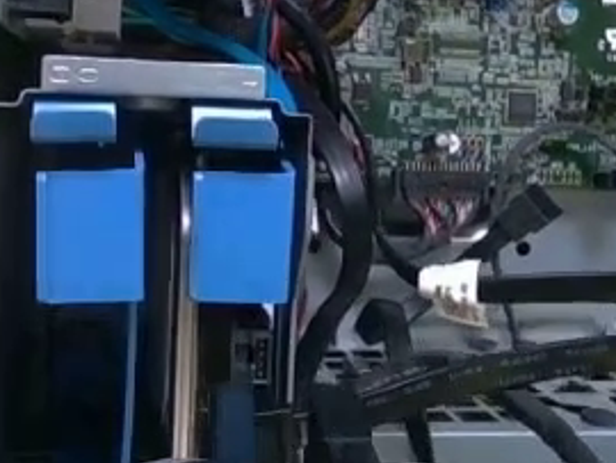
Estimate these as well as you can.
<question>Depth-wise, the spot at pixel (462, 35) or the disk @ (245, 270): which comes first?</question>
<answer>disk @ (245, 270)</answer>
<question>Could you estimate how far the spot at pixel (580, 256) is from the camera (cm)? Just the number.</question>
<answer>36.1</answer>
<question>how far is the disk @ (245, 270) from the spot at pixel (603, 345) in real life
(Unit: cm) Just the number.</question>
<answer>7.7</answer>
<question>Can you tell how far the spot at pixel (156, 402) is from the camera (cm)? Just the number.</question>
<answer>20.6</answer>
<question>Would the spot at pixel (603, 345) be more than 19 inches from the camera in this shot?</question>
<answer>Nope</answer>
